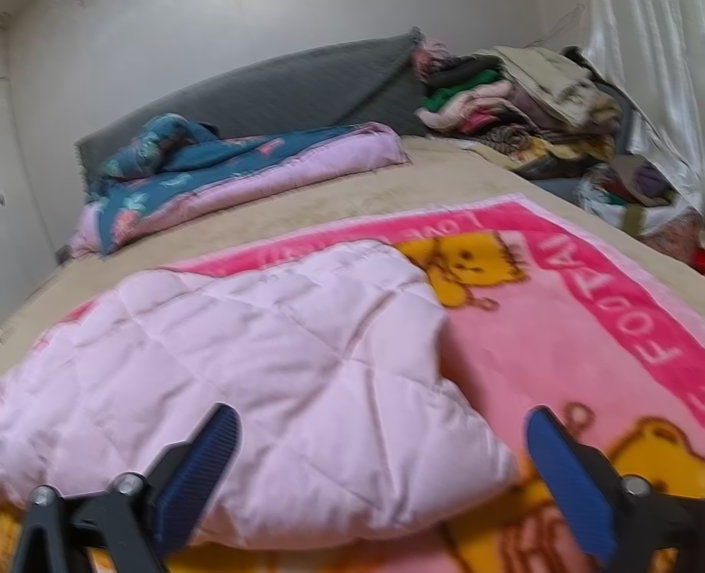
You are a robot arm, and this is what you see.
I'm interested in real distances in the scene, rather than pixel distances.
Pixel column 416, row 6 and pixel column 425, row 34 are 0.21 m apart.
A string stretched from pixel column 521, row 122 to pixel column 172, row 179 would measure 1.45 m.
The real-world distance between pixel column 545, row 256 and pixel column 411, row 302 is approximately 0.27 m.
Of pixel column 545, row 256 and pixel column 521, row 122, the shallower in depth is pixel column 545, row 256.
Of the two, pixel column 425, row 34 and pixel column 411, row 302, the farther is pixel column 425, row 34.
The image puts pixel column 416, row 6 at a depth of 1.62 m.
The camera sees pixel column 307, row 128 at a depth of 1.75 m.
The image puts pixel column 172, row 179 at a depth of 1.20 m.
